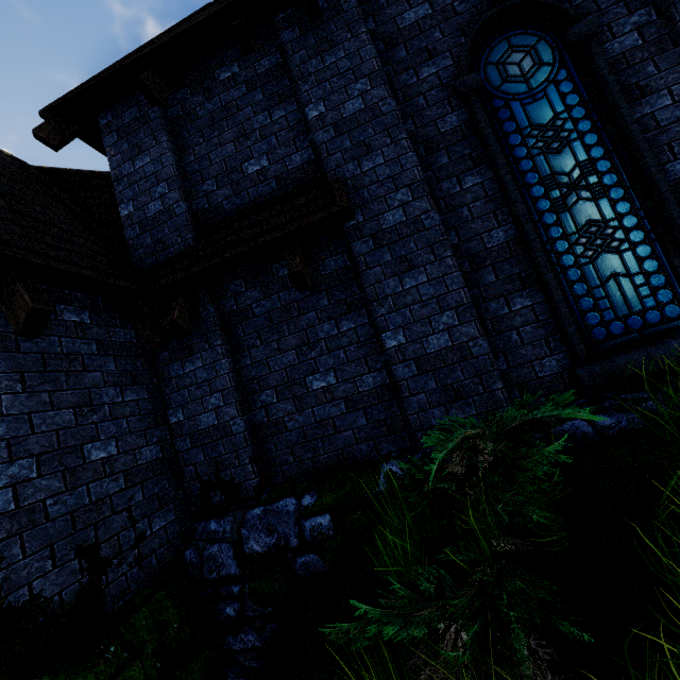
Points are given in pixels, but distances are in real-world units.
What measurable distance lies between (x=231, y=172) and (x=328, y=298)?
7.39 feet

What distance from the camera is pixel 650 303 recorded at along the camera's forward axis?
11.3 feet

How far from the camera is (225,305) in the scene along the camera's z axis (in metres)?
4.47

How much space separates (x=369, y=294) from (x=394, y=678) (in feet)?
10.4

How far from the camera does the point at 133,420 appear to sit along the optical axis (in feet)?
13.1

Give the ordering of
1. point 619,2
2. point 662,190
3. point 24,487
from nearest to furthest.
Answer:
point 24,487 → point 662,190 → point 619,2

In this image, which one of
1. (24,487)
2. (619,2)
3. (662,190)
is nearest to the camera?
(24,487)

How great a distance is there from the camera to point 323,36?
4219mm

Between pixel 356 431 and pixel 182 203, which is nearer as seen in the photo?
pixel 356 431

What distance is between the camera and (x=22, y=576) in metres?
2.58

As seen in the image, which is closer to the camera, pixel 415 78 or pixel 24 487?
pixel 24 487

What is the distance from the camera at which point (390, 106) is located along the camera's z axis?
13.0ft

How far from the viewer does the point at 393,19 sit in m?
4.26

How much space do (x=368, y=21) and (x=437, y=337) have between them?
414 cm

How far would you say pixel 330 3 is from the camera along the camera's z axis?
4230mm

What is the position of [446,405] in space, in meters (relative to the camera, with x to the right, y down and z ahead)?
(1.12, 0.69, 3.57)

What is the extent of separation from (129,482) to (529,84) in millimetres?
6286

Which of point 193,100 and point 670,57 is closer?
point 670,57

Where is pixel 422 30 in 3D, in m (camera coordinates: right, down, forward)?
(1.01, -3.80, 4.17)

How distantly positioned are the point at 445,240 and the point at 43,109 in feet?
18.6

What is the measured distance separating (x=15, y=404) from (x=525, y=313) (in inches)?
193

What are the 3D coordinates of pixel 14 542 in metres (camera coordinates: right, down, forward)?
(-2.49, 1.55, 2.60)

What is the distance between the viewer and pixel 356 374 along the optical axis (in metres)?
4.02
